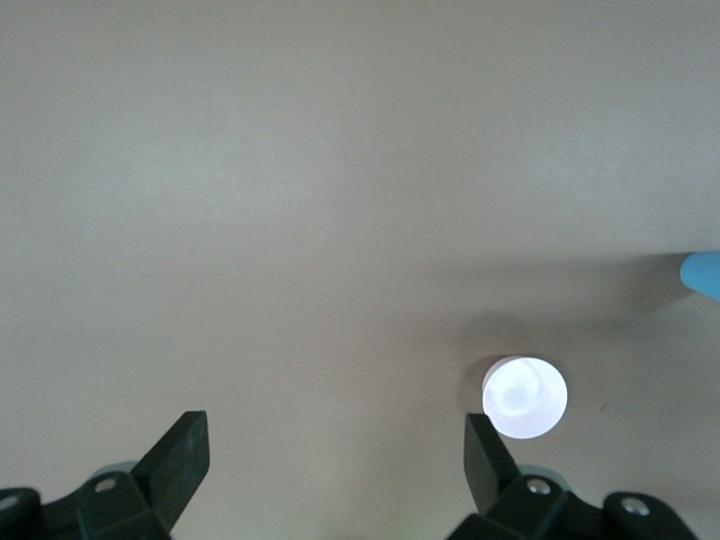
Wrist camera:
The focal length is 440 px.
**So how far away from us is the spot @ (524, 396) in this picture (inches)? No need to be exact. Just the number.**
25

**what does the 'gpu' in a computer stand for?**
graphics processing unit

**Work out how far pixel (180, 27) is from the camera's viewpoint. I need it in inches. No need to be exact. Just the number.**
22

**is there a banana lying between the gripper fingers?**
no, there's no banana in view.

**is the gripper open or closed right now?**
it's open

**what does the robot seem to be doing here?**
it looks like it's reaching toward a round white object, maybe to pick it up, though the photo alone doesn't make that certain.

